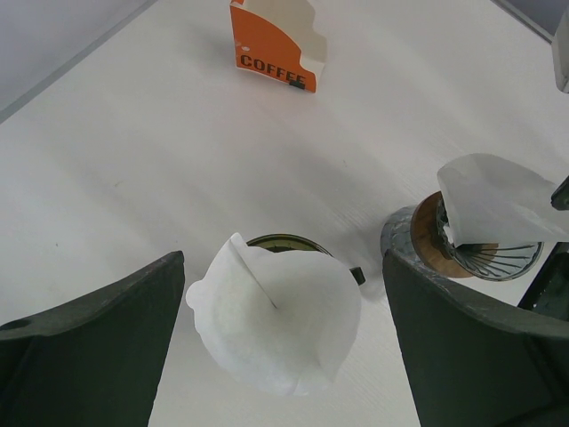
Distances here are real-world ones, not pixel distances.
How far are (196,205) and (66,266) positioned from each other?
18.0cm

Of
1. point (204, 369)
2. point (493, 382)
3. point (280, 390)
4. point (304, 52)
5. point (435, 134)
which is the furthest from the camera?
point (435, 134)

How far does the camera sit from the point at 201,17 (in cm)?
53.9

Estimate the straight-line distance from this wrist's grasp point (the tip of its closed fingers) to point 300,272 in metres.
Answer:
0.11

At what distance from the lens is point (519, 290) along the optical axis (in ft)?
1.60

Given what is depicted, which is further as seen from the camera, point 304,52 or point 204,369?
point 304,52

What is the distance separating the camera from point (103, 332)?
0.08m

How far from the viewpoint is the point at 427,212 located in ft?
1.25

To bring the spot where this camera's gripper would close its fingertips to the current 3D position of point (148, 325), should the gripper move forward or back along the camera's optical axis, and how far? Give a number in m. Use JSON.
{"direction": "back", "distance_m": 0.039}

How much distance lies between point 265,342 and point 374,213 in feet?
0.95

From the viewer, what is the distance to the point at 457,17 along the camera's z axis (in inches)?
23.04

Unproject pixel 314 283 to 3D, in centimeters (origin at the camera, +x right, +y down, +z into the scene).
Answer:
(1.9, 4.9, 25.4)

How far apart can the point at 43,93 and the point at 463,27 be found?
0.67 m

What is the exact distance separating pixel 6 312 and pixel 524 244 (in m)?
0.59

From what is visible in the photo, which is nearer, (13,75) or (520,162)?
(13,75)

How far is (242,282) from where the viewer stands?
265mm

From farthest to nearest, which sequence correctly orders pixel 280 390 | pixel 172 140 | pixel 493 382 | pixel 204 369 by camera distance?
pixel 172 140
pixel 204 369
pixel 280 390
pixel 493 382

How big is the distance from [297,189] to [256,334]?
261 millimetres

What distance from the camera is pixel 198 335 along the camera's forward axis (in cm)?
43.3

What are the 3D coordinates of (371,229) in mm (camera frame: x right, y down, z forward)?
(117, 19, 485)

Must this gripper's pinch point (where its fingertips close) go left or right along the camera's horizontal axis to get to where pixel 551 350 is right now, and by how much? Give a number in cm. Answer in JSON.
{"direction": "right", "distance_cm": 4.4}

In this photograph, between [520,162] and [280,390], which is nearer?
[280,390]

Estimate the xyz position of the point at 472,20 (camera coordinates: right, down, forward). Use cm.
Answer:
(31.6, -33.3, 58.7)

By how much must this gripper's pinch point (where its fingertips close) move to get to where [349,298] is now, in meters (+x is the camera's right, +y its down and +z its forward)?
(0.045, 0.039, 0.090)

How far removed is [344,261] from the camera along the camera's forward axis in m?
0.47

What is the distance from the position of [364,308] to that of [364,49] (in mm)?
401

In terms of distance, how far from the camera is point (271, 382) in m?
0.22
